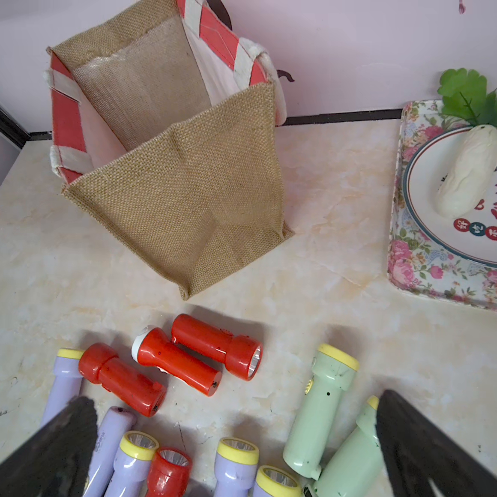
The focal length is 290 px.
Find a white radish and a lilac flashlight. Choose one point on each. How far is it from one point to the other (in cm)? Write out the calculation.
White radish: pixel (465, 186), depth ≈ 34.4 cm
Lilac flashlight: pixel (139, 445), depth ≈ 33.9 cm
Offset across the image ≈ 48.2 cm
Depth offset = 34.4 - 33.9 = 0.5 cm
Distance = sqrt(offset across the image^2 + depth offset^2) = sqrt(48.2^2 + 0.5^2) = 48.2 cm
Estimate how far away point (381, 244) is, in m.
0.40
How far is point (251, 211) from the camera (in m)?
0.35
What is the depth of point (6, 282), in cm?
54.5
